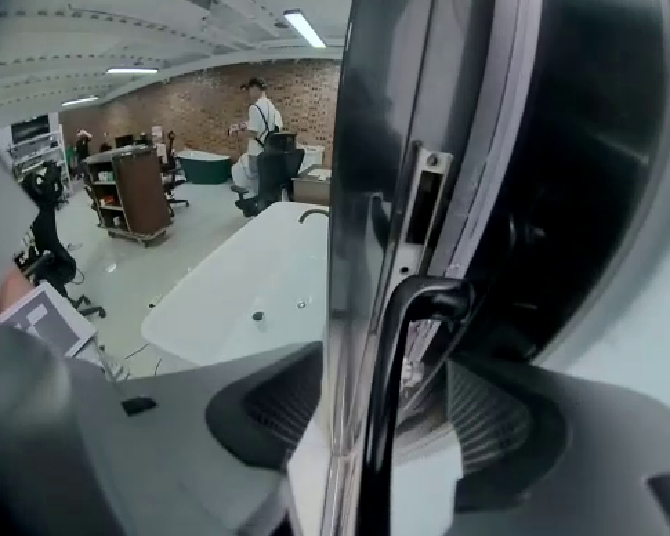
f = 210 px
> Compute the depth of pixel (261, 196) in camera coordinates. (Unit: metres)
around 1.9 meters
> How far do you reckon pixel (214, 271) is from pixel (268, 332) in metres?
around 0.5 meters
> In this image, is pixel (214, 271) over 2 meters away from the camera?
no
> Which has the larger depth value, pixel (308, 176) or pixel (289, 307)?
pixel (308, 176)
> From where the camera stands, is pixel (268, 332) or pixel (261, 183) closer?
pixel (268, 332)
